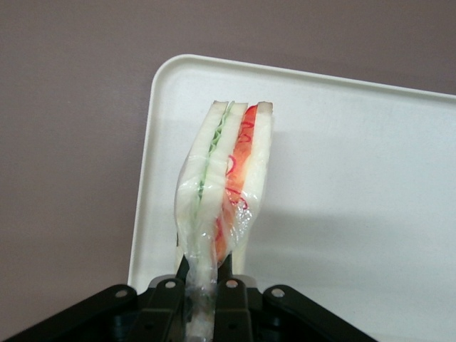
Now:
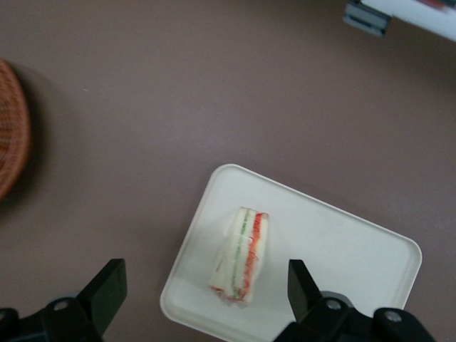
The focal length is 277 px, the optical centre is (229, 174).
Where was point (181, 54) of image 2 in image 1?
out of view
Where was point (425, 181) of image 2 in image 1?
out of view
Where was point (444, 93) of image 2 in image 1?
out of view
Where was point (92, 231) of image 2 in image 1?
out of view
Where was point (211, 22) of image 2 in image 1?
out of view
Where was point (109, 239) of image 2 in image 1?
[23, 231]
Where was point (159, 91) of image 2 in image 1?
out of view
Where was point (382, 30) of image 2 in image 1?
out of view
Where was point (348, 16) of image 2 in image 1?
out of view
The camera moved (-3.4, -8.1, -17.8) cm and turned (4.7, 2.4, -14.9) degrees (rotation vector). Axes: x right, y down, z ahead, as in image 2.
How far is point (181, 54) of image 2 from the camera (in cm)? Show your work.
Same point in image 1: out of view, so can't triangulate
Estimated depth: about 44.8 cm
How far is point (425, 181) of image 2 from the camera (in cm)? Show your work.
Same point in image 1: out of view, so can't triangulate
Estimated depth: about 46.6 cm
